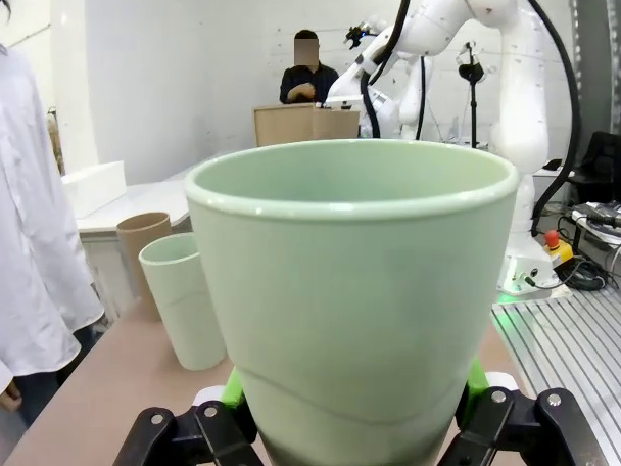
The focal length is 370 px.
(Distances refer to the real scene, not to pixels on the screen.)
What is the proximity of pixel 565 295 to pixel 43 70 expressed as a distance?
3443mm

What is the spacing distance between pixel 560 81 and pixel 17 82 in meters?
4.190

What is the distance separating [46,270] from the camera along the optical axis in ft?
1.972

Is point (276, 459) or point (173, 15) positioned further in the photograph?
point (173, 15)

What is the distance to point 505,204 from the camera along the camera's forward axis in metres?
0.061

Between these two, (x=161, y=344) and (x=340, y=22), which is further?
(x=340, y=22)

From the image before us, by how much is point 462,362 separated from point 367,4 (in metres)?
3.483

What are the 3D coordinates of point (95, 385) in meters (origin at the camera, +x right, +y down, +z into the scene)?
(-0.288, 0.202, 0.408)

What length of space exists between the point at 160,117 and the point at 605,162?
3.221 meters

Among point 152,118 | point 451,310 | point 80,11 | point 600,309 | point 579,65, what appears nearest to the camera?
point 451,310

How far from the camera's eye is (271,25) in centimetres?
292.8

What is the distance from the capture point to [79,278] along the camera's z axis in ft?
2.249

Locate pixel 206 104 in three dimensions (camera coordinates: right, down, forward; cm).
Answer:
(-91.3, -112.7, 304.6)

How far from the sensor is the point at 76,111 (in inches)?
62.00

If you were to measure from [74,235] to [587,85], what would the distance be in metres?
4.165

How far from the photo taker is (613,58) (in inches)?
90.65

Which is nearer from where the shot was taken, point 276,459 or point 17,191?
point 276,459

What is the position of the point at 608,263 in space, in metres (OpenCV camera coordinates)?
(0.813, 0.080, 0.779)

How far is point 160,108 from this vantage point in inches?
89.47

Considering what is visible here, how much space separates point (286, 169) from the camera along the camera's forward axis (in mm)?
115

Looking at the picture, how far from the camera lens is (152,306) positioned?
553 millimetres

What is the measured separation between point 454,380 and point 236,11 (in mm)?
3496

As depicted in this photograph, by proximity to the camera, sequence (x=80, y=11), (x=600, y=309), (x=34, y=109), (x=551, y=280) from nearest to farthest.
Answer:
1. (x=34, y=109)
2. (x=600, y=309)
3. (x=551, y=280)
4. (x=80, y=11)
